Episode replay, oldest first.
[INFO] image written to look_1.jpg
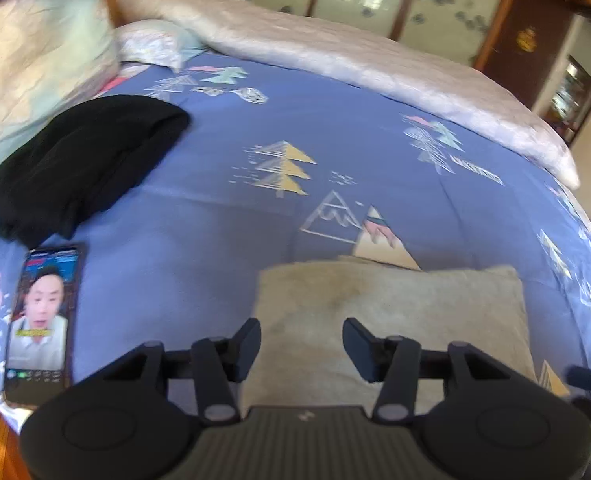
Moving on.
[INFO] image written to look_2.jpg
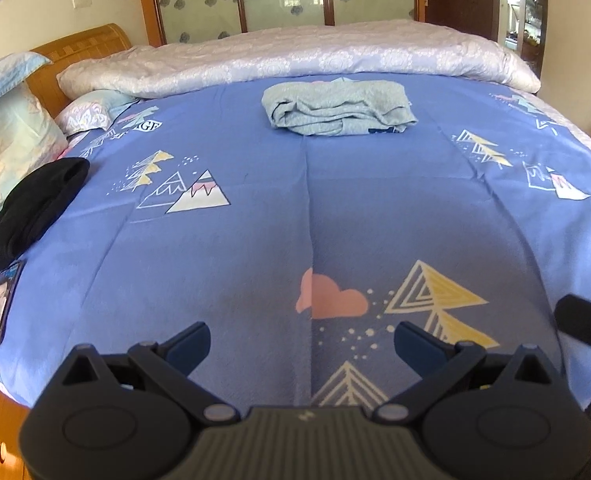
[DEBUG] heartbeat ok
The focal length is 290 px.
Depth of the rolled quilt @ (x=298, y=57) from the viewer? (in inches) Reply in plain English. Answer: From where the picture was taken, the rolled quilt @ (x=298, y=57) is about 29.3 inches away.
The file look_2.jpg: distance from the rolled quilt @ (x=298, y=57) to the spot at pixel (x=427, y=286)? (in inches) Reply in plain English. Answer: Taking depth into account, the rolled quilt @ (x=298, y=57) and the spot at pixel (x=427, y=286) are 30.9 inches apart.
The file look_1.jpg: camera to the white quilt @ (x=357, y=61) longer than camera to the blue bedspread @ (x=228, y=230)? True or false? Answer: true
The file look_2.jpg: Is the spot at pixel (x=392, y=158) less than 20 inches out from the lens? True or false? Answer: true
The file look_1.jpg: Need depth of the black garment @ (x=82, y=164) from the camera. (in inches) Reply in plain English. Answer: The black garment @ (x=82, y=164) lies at roughly 9.6 inches from the camera.
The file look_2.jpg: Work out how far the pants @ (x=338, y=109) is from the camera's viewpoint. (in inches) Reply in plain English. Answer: Relative to the camera, the pants @ (x=338, y=109) sits at a depth of 16.9 inches.
